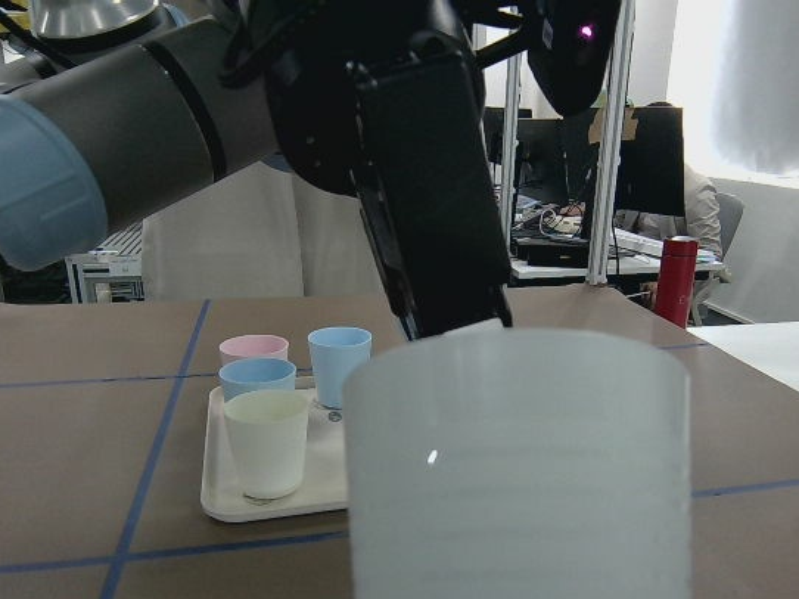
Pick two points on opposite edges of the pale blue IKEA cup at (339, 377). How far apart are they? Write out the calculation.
Physical span ~ 10.3 cm
Edge pixels: (339, 326), (339, 407)
Apparent span = 407 - 326 = 81 px
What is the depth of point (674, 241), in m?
1.279
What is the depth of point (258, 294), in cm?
185.4
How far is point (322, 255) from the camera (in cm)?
189.0
